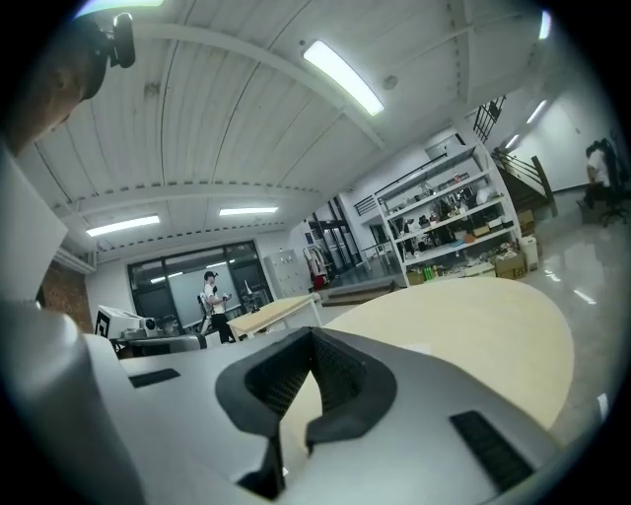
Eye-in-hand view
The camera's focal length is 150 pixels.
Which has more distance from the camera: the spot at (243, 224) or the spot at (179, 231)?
the spot at (243, 224)
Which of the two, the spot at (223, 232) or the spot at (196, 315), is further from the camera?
the spot at (223, 232)
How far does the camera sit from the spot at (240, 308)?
12.7 ft
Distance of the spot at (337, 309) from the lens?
11.1 ft
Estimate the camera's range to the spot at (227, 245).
13.4 ft
